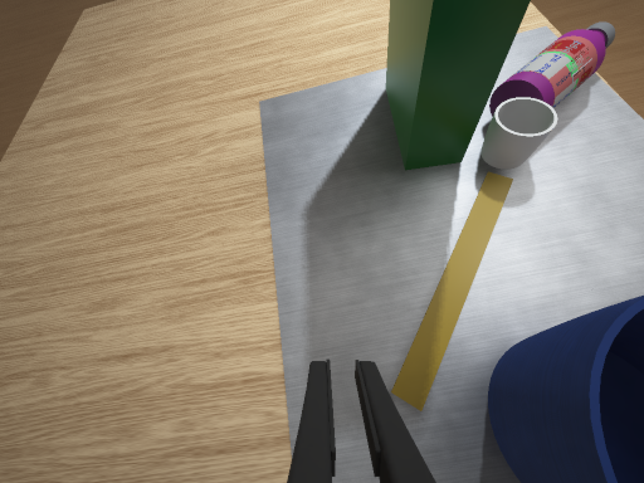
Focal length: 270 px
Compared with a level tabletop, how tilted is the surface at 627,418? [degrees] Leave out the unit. 0
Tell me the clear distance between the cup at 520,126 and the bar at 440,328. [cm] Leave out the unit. 1.0
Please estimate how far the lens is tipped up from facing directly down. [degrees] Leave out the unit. 27
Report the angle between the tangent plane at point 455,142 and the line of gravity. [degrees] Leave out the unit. 0
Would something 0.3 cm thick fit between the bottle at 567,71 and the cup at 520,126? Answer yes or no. yes
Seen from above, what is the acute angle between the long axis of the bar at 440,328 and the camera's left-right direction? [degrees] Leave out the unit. 59
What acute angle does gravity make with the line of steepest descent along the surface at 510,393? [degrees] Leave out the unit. 4
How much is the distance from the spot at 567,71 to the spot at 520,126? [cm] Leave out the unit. 5.7
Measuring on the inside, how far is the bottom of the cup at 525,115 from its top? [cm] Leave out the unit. 4.2
